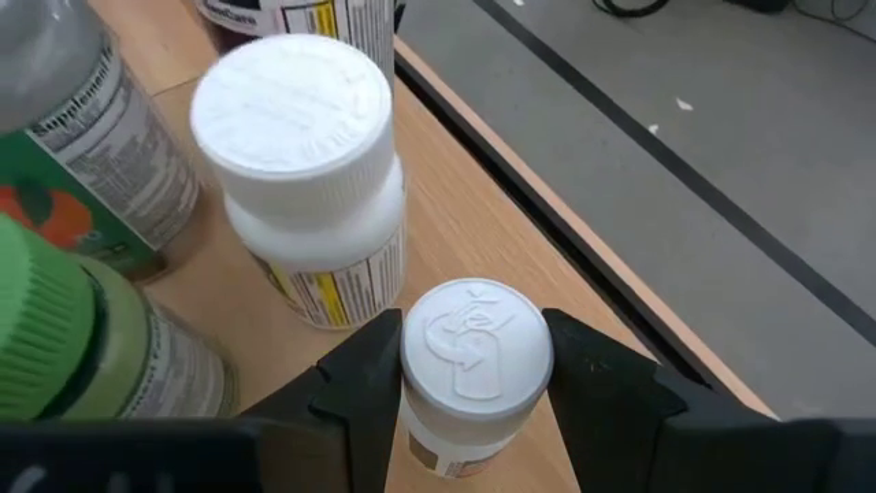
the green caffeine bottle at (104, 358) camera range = 8.9 cm
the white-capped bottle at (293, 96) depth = 9.6 cm
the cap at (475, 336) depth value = 9.5 cm
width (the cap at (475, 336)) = 3.2 cm
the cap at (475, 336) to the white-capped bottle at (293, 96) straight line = 6.5 cm
